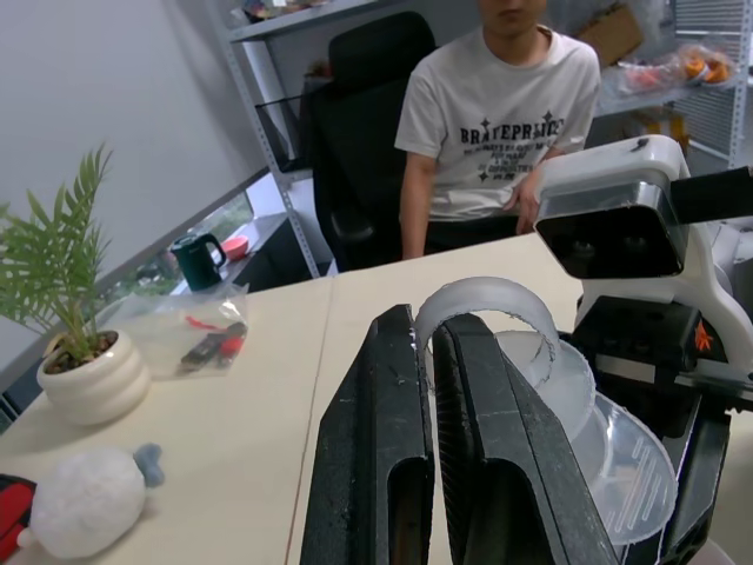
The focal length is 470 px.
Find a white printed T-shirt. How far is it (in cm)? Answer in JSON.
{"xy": [500, 118], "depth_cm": 106.7}
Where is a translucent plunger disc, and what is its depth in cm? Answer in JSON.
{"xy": [574, 386], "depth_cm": 10.2}
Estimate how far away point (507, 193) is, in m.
1.13
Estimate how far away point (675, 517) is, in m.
0.12
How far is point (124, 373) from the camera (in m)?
0.51
